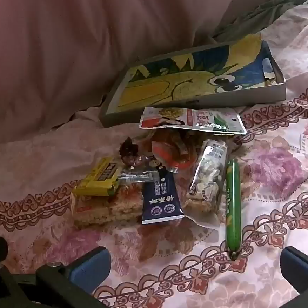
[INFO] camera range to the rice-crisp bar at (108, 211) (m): 0.318
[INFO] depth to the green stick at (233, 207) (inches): 11.5
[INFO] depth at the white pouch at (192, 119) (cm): 39.8
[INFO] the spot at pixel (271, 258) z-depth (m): 0.231
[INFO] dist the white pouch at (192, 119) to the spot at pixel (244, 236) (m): 0.199
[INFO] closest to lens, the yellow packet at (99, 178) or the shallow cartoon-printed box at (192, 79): yellow packet
